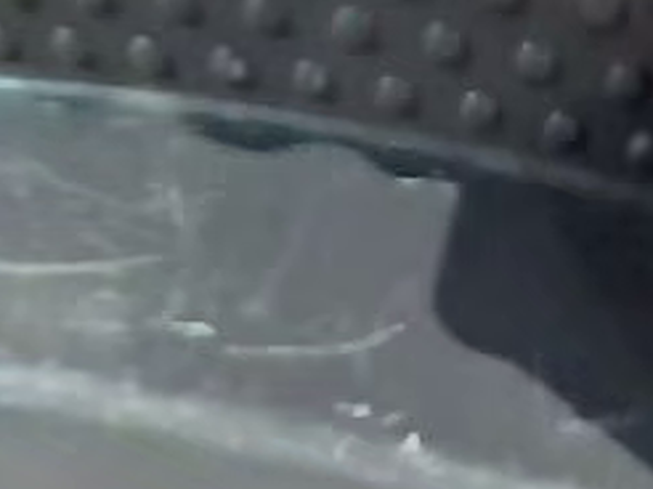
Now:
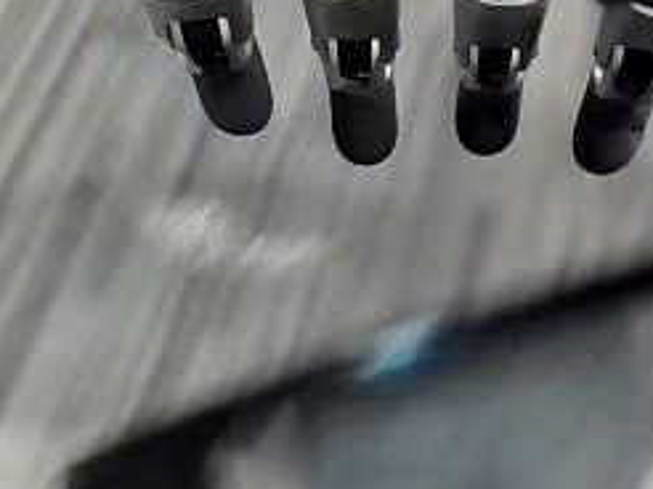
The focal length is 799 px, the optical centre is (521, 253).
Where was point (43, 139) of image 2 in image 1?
out of view
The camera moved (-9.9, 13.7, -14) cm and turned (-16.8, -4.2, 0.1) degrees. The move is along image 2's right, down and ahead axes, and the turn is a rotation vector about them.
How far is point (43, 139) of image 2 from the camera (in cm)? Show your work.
Match in image 1: out of view, so can't triangulate
Depth ≈ 60.9 cm
